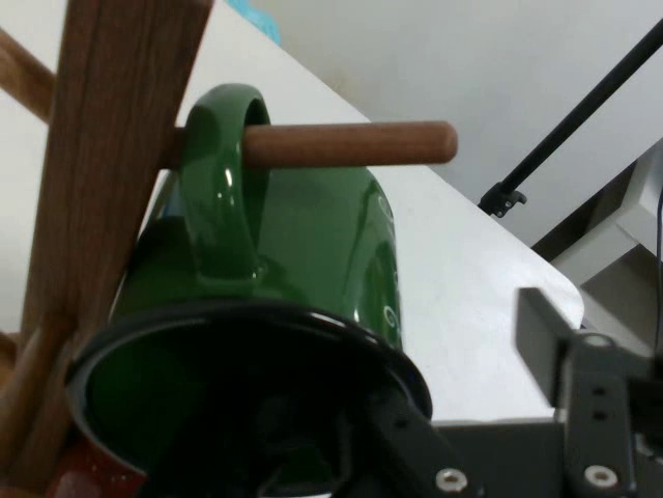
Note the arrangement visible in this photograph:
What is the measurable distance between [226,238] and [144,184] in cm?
2.2

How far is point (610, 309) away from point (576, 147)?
1.192ft

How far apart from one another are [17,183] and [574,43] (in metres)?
0.771

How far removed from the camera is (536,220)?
3.524 ft

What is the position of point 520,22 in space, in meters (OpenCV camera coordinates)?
(0.272, -0.326, 0.913)

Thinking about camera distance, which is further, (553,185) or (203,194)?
(553,185)

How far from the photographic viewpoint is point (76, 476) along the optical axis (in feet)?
0.786

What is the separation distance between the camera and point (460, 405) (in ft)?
1.576

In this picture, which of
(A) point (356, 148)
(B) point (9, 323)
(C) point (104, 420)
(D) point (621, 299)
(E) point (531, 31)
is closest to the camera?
(A) point (356, 148)

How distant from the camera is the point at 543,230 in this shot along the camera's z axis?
1.083 meters

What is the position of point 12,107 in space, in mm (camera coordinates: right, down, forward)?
(-226, -100, 448)

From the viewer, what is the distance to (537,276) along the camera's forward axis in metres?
0.603

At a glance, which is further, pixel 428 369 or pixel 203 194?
pixel 428 369

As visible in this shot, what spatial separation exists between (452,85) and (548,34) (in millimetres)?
168

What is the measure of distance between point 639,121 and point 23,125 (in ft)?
2.620

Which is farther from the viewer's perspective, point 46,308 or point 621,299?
point 621,299

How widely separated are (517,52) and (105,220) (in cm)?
90.6

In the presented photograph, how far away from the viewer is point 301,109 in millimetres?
590

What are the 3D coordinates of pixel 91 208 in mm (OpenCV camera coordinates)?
(-55, -9, 144)

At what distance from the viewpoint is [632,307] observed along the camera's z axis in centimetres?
119.4

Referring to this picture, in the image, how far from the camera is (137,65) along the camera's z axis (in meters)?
0.115

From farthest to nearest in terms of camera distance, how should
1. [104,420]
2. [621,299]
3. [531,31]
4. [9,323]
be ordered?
[621,299] > [531,31] > [9,323] > [104,420]

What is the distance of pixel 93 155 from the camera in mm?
132
